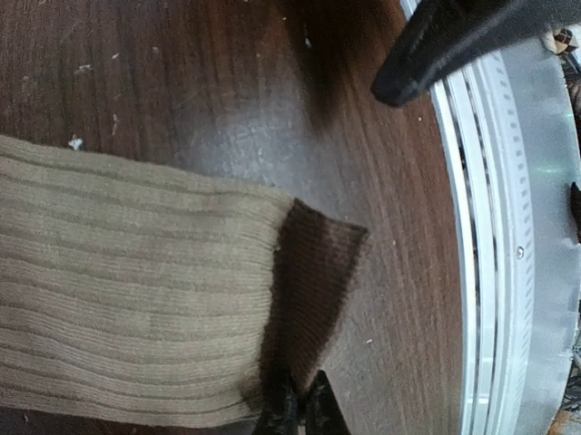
left or right from the jaws to the tan ribbed sock seen at x=162, y=289: Left.
Wrist image vertical direction from the tool axis for the tan ribbed sock seen at x=162, y=289: Up.
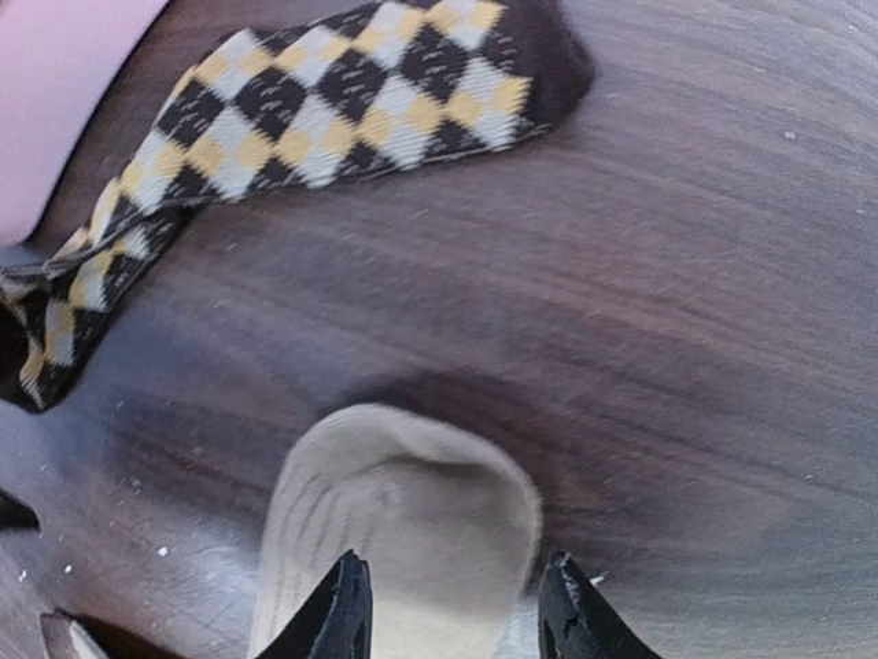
left or right from the jaws to the tan sock seen at x=401, y=488: Left.
